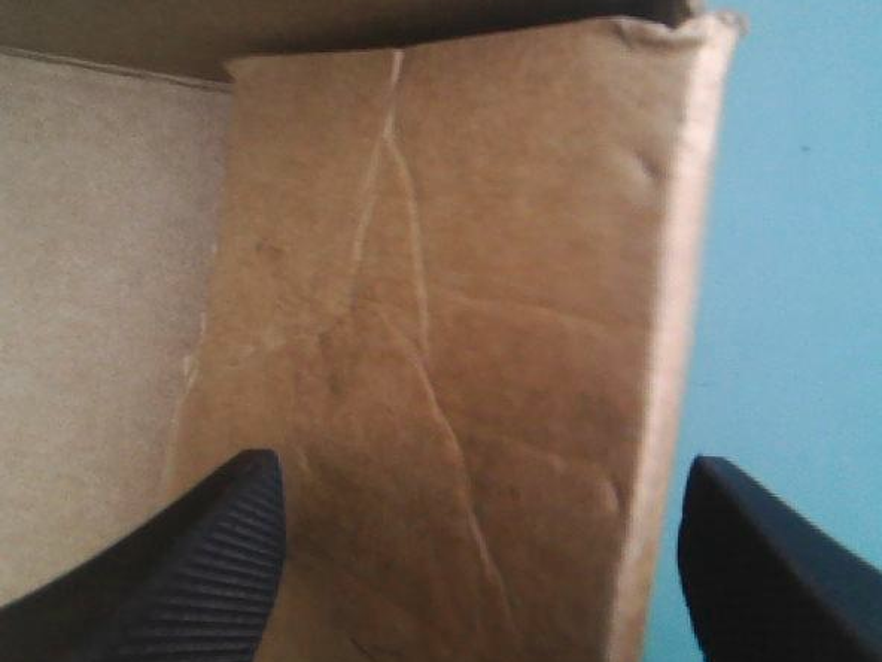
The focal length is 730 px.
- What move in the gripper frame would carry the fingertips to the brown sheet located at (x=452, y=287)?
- left 0.005 m; up 0.035 m; forward 0.010 m
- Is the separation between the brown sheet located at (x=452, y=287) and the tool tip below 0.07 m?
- yes
